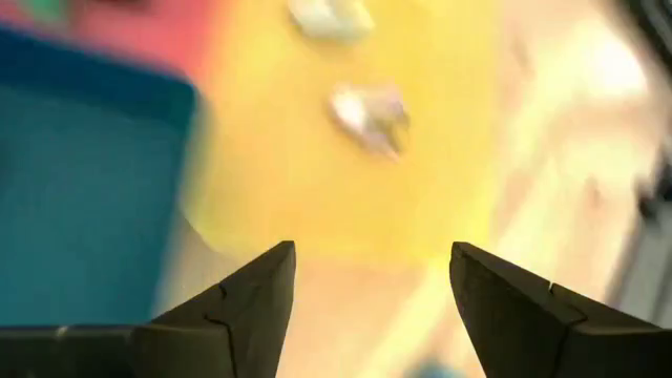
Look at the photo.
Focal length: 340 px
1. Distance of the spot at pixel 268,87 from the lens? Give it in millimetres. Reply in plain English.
About 246 mm from the camera.
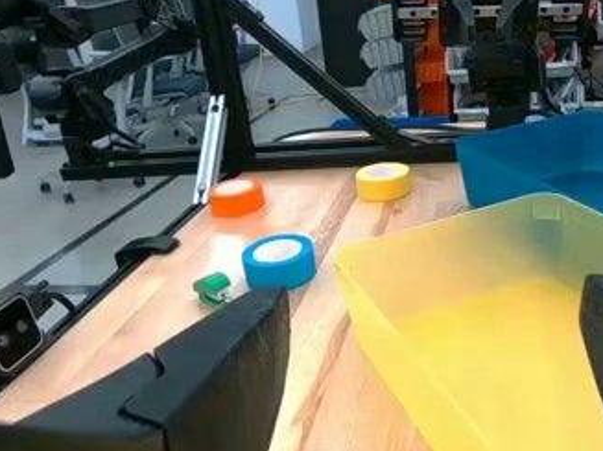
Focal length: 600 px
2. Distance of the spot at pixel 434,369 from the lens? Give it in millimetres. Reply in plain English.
About 381 mm from the camera.
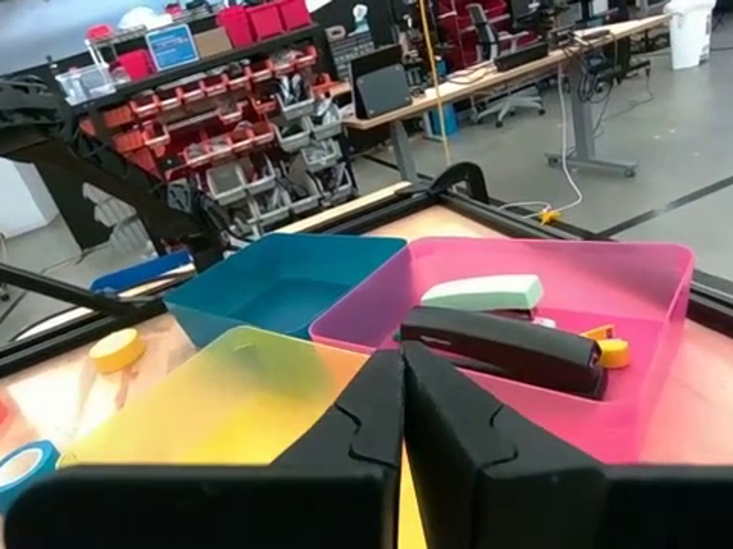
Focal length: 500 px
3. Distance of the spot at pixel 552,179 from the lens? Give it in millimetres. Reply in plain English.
About 3033 mm from the camera.
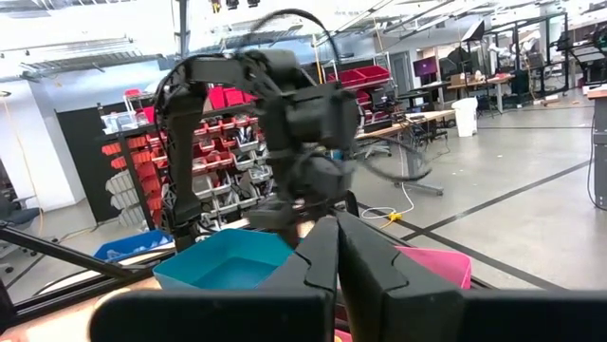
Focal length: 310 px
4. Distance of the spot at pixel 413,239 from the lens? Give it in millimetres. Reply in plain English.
About 2257 mm from the camera.
